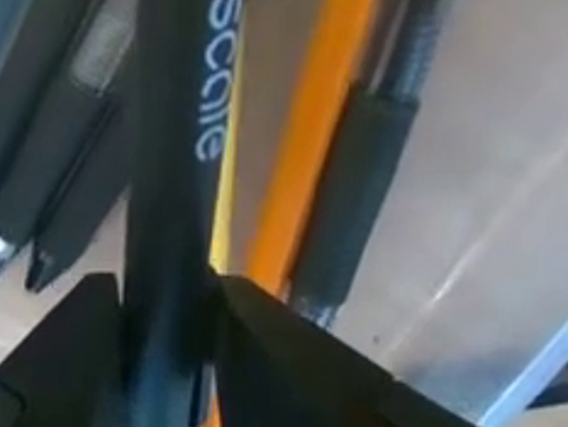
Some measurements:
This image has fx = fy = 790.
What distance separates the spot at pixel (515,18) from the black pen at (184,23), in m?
0.077m.
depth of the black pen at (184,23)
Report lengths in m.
0.077m.
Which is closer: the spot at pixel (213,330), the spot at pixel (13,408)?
The spot at pixel (13,408).
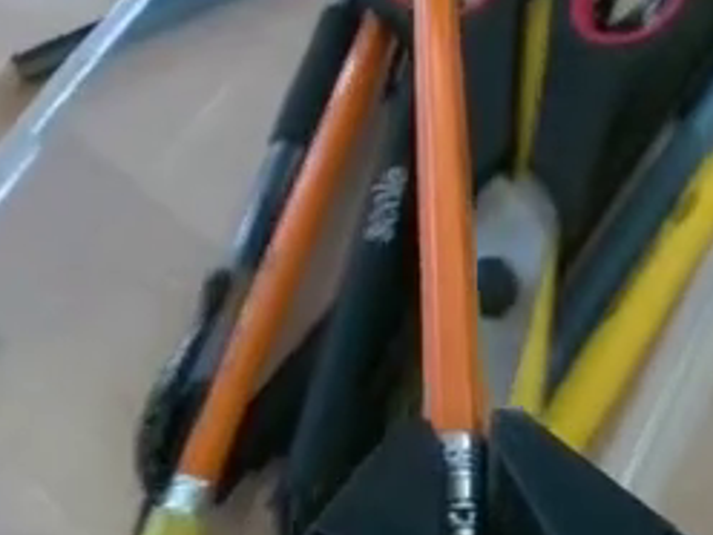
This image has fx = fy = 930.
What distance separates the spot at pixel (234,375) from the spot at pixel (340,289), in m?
0.025m.
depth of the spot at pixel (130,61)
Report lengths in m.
0.246m.
